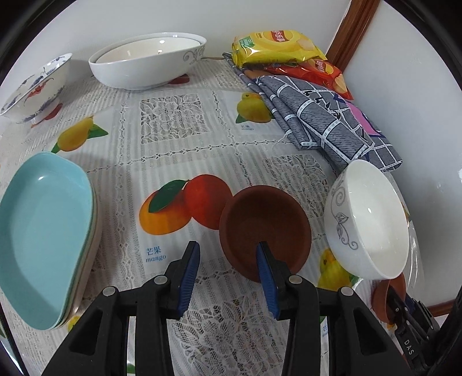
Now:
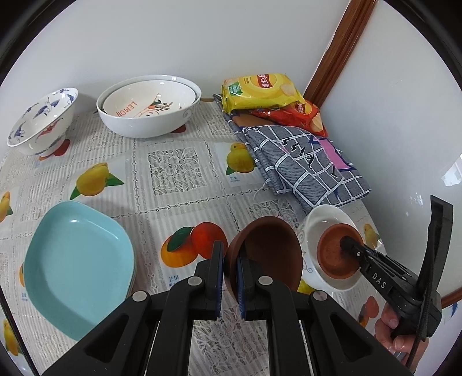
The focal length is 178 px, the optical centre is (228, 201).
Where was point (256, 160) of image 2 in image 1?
[273, 110]
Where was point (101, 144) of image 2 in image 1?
[93, 100]
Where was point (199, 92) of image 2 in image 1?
[204, 41]
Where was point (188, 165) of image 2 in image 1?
[189, 111]
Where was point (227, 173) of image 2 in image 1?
[237, 122]
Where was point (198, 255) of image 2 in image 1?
[192, 219]
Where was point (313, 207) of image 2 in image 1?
[349, 162]
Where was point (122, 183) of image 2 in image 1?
[106, 133]
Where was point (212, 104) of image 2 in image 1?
[222, 62]
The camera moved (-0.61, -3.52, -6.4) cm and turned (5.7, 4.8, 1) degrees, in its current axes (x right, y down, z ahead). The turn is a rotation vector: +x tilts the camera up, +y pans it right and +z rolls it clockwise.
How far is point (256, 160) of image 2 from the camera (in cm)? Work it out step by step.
Same point in image 1: (273, 110)
Lens distortion: too large to triangulate
Estimated depth ≈ 30.0 cm
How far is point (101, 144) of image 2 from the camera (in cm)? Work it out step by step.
Same point in image 1: (93, 100)
Lens distortion: too large to triangulate
Estimated depth ≈ 24.6 cm
